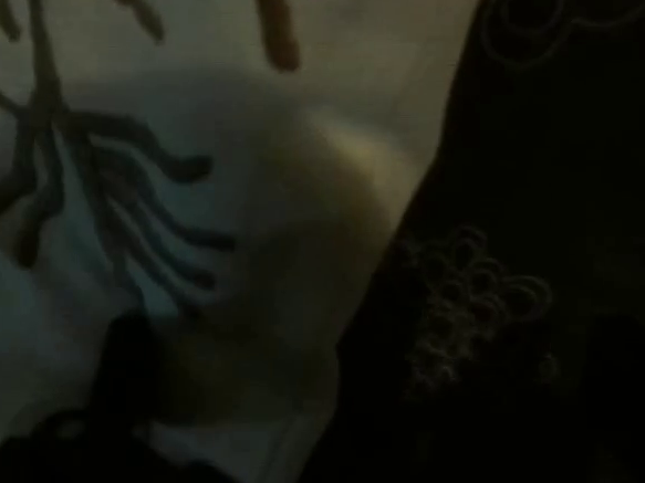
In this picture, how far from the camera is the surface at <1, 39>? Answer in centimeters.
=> 14.1cm.
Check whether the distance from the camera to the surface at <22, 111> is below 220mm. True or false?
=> True.
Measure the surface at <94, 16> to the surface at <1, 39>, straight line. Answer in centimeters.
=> 2.1cm.
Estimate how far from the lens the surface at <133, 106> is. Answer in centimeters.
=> 13.5cm.
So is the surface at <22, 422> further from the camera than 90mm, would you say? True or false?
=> True.
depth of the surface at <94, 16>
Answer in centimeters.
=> 13.3cm.
